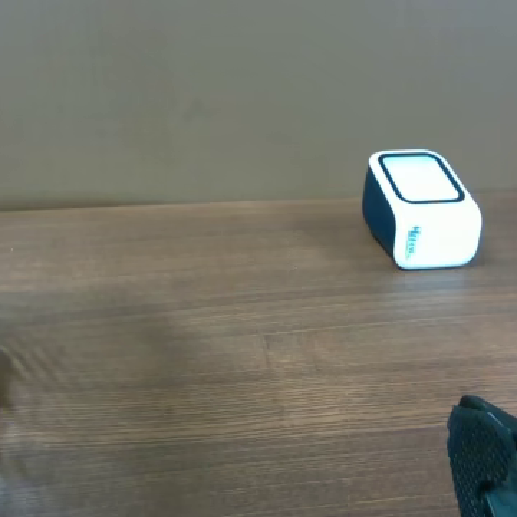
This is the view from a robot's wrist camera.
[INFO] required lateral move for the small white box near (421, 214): right
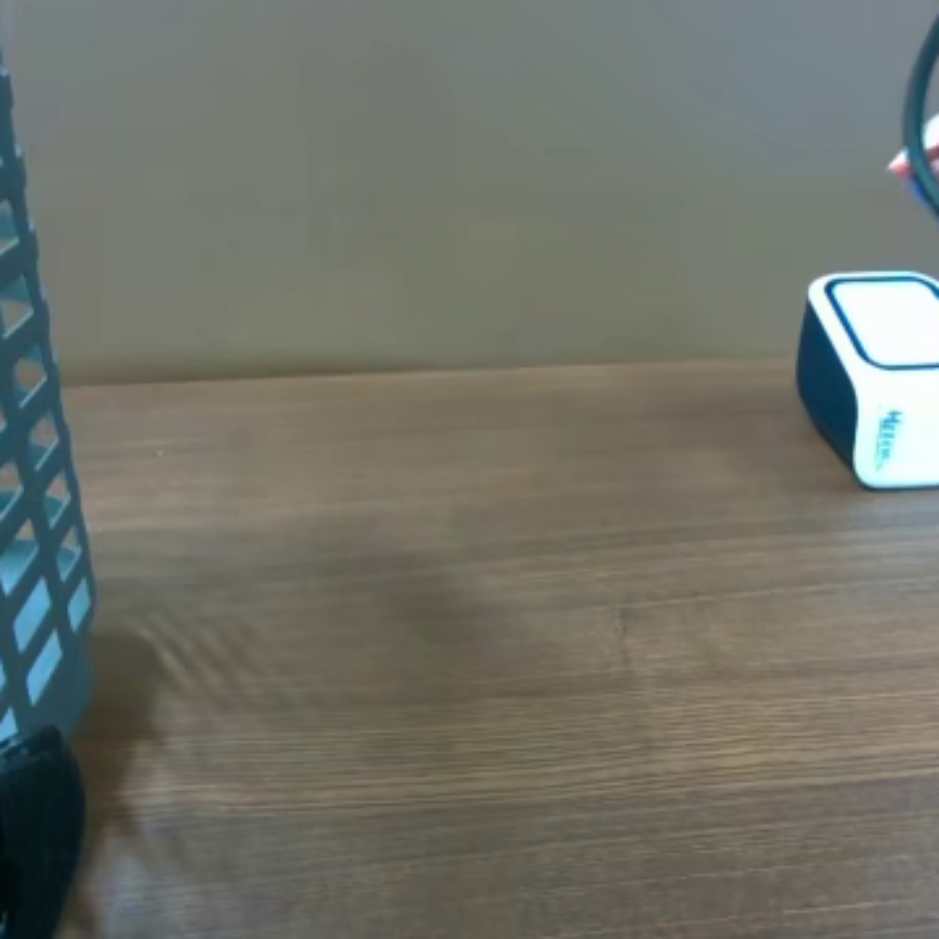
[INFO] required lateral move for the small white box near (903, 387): right
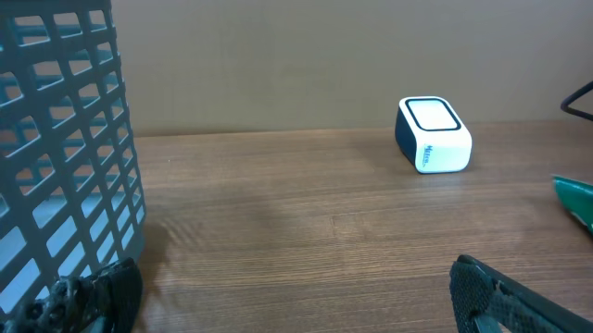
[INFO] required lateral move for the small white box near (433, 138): right
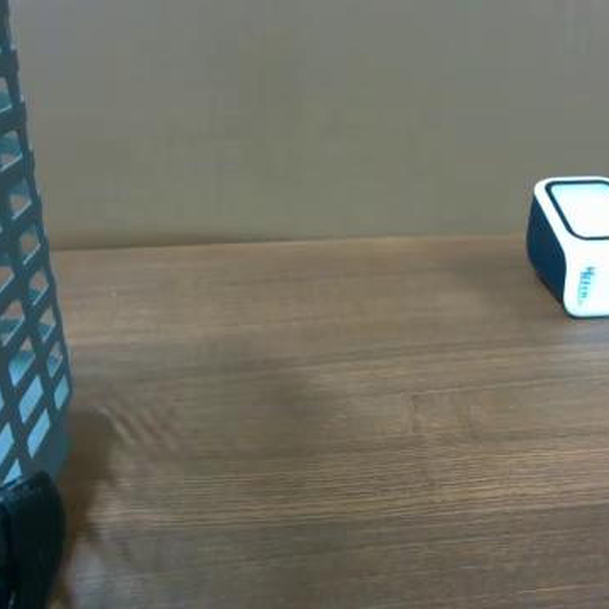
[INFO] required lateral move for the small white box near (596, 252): right
